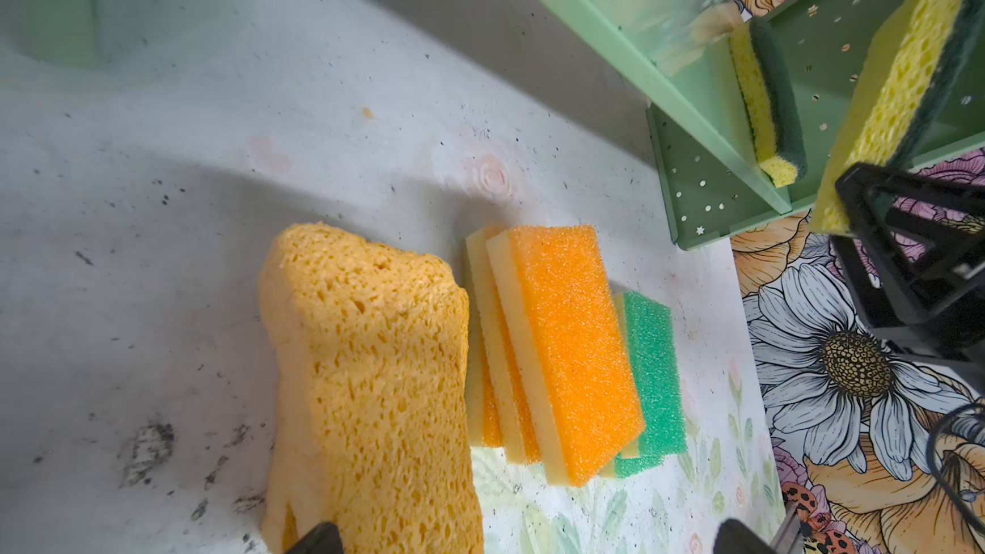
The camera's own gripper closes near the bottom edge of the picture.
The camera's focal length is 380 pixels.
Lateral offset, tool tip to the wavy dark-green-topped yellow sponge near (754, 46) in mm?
Measured left/right from the fingertips, the wavy dark-green-topped yellow sponge near (754, 46) sits 177 millimeters to the right.
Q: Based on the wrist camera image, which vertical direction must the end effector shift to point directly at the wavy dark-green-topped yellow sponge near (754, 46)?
In the camera picture, the jaws need to travel toward the wavy dark-green-topped yellow sponge near (754, 46) by going up.
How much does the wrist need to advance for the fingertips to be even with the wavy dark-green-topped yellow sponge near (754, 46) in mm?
The along-axis distance from the fingertips to the wavy dark-green-topped yellow sponge near (754, 46) works out to 289 millimeters.
